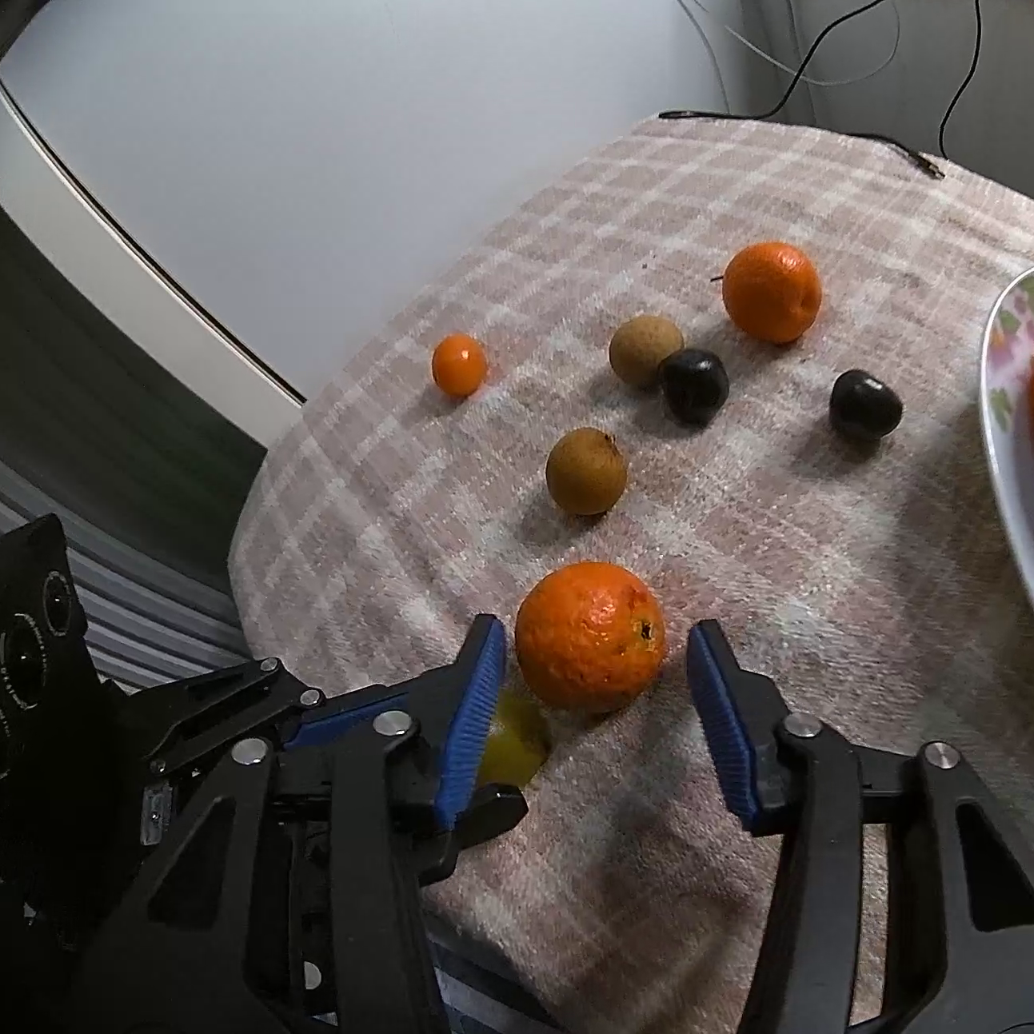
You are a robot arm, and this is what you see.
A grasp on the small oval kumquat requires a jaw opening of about 27 millimetres.
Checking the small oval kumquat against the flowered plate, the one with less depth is the flowered plate.
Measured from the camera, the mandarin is 109 millimetres away.
